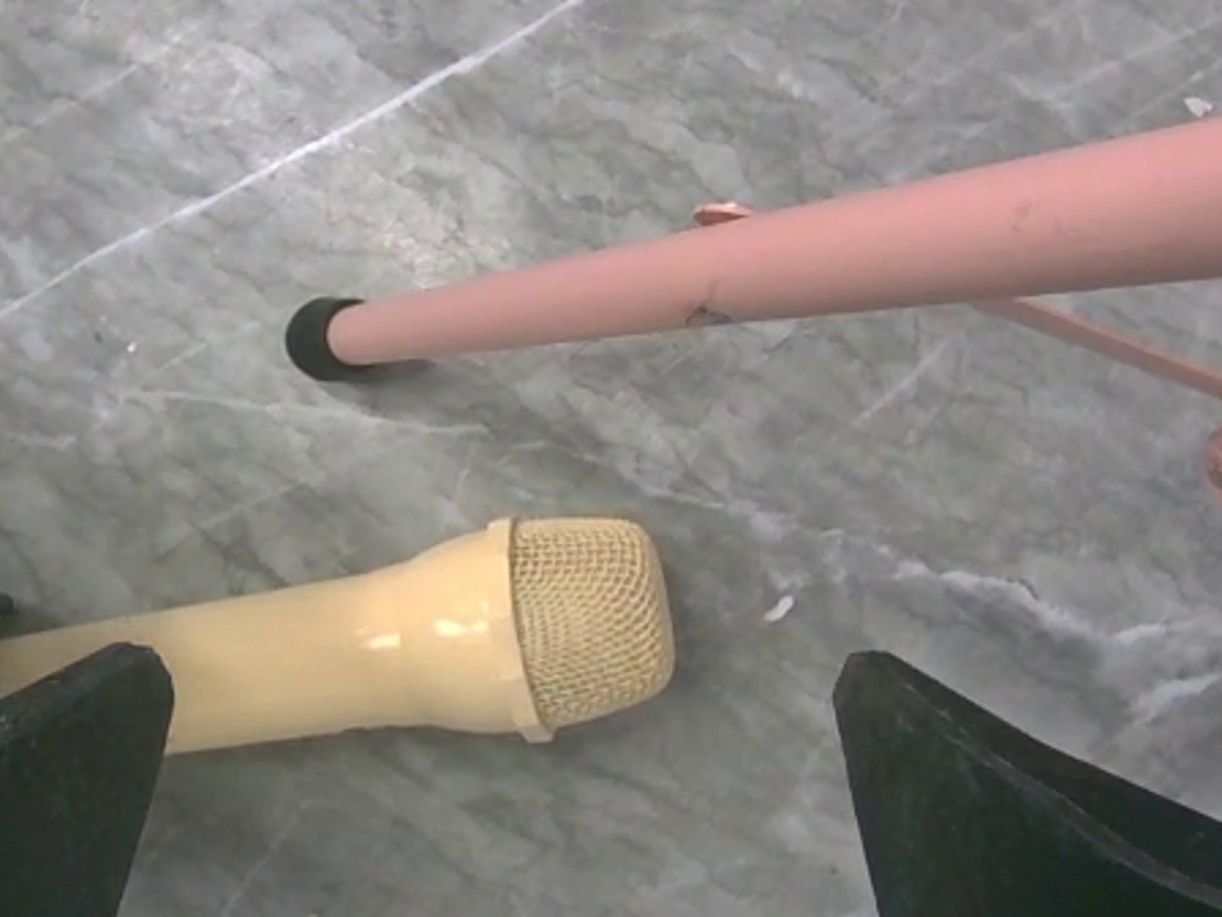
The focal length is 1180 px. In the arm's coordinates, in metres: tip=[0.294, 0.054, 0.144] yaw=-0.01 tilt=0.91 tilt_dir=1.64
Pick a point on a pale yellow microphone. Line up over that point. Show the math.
Pale yellow microphone: pixel (496, 635)
Where the gripper would land: (560, 635)
Gap right in the picture ≈ -0.013 m
Gap up in the picture ≈ 0.001 m
Picture right, in the arm's axes = (cos(yaw), sin(yaw)) = (cos(-0.01), sin(-0.01)) = (1.000, -0.010)
Picture up, in the arm's axes = (-sin(yaw), cos(yaw)) = (0.010, 1.000)
Move = gap right * picture right + gap up * picture up = -0.013 * (1.000, -0.010) + 0.001 * (0.010, 1.000) = (-0.013, 0.001) m
Goal = tip + move = (0.294, 0.054) + (-0.013, 0.001) = (0.281, 0.055) m
Distance to move = sqrt((-0.013)^2 + 0.001^2) = 0.013 m
Lined up already (within 0.02 m)? 0.013 < 0.02, so yes
